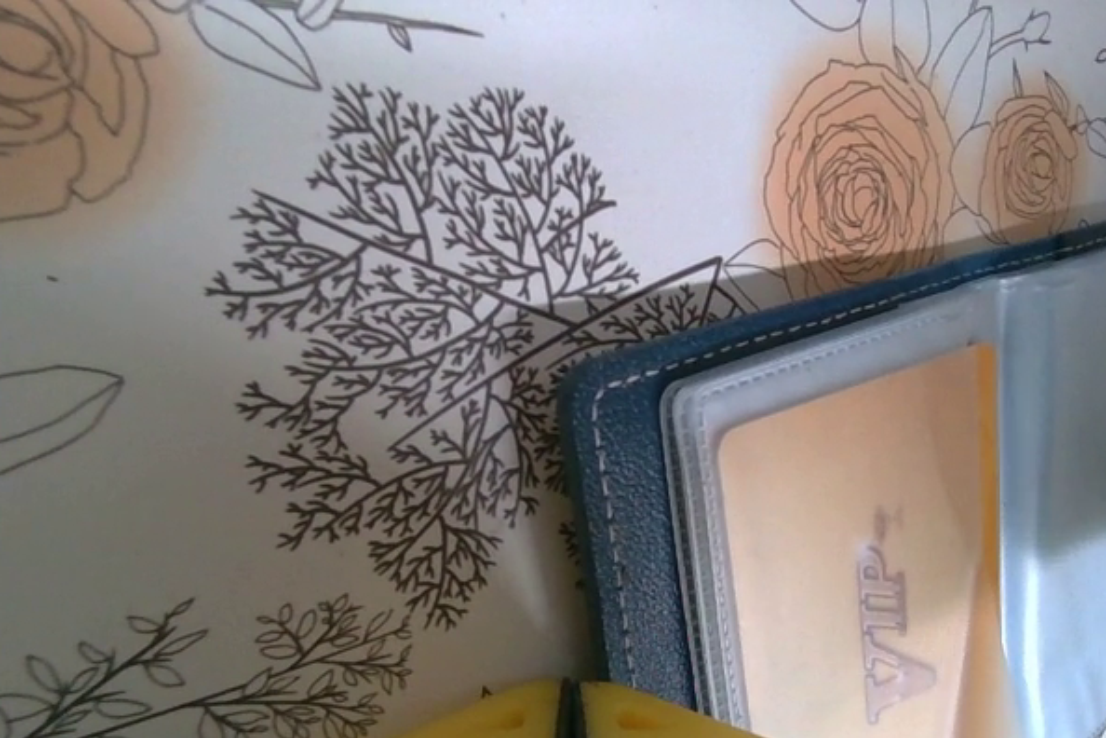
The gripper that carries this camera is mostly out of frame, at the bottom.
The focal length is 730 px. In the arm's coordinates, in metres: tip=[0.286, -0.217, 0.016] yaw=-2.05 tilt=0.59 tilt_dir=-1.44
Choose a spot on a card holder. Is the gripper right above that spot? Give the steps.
Card holder: pixel (624, 504)
Where the gripper would land: (565, 707)
Error right in the image ≈ 0.003 m
Error up in the image ≈ 0.029 m
Image right, in the arm's axes = (cos(yaw), sin(yaw)) = (cos(-2.05), sin(-2.05)) = (-0.461, -0.887)
Image up, in the arm's axes = (-sin(yaw), cos(yaw)) = (0.887, -0.461)
Move = error right × image right + error up × image up = 0.003 × (-0.461, -0.887) + 0.029 × (0.887, -0.461) = (0.024, -0.016) m
New position = tip + move = (0.286, -0.217) + (0.024, -0.016) = (0.310, -0.233) m
Distance to move = √(0.024² + (-0.016)²) = 0.029 m
Lined up (within 0.02 m)? 0.029 ≥ 0.02, so no
